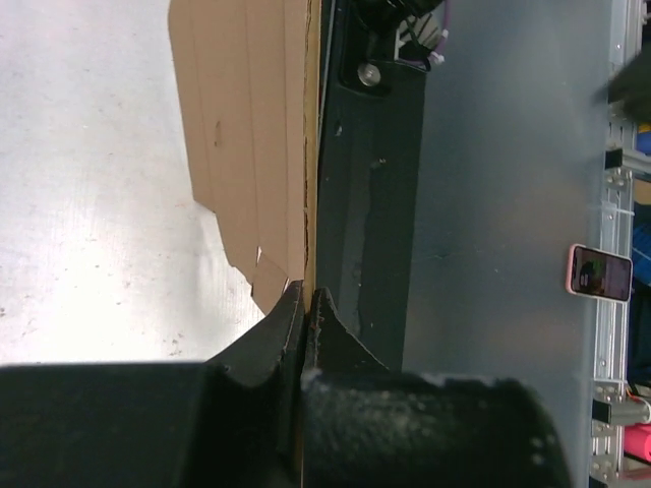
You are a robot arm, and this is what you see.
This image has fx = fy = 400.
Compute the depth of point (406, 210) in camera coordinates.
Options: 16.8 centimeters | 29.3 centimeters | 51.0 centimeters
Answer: 51.0 centimeters
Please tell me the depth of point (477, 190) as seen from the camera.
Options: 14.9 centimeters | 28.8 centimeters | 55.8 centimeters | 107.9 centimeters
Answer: 55.8 centimeters
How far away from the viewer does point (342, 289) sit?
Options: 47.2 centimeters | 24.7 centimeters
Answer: 47.2 centimeters
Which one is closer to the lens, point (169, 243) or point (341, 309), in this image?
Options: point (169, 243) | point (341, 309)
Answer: point (169, 243)
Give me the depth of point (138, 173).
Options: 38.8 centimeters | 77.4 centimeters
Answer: 38.8 centimeters
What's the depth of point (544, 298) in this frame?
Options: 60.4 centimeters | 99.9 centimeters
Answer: 60.4 centimeters
